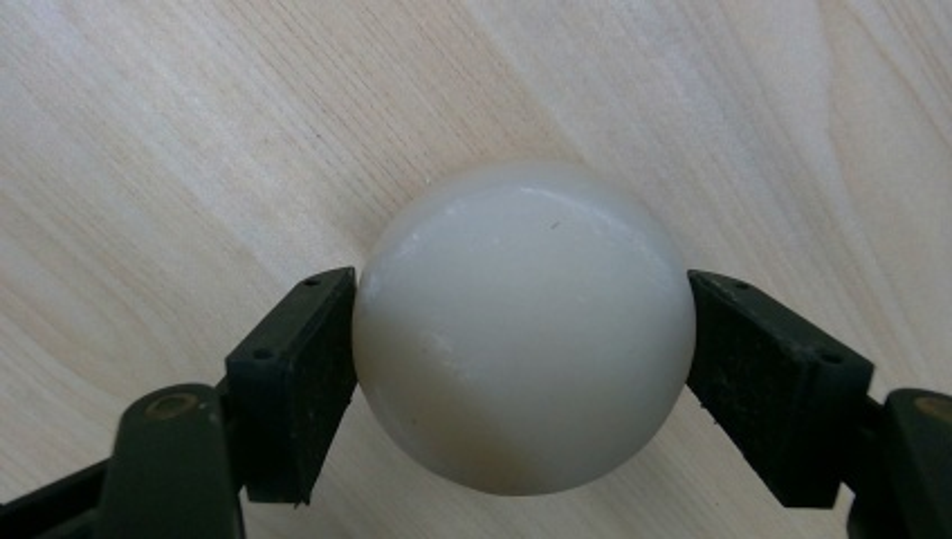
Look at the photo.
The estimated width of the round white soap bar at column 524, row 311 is 0.059 metres.
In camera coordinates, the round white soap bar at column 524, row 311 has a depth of 0.077 metres.
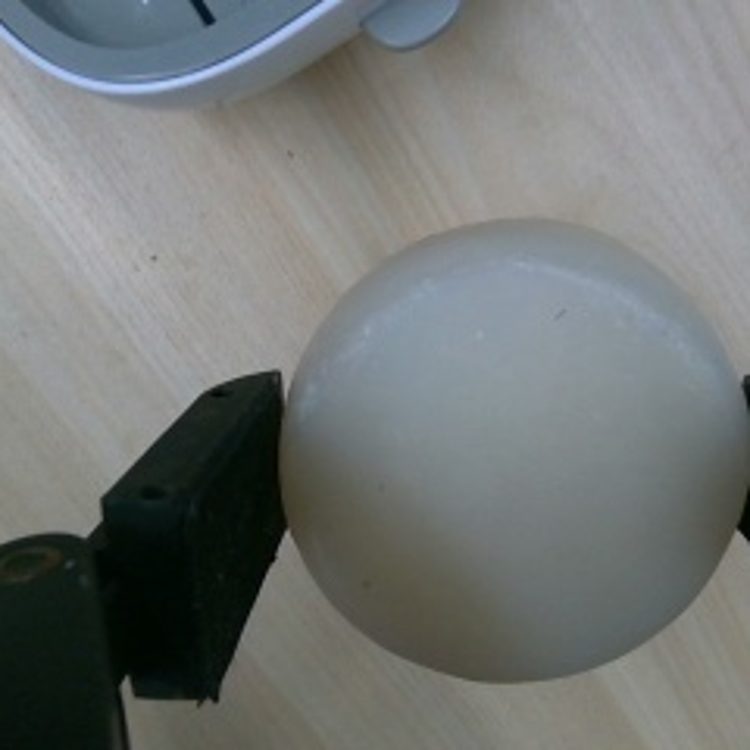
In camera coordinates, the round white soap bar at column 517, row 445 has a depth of 0.079 metres.
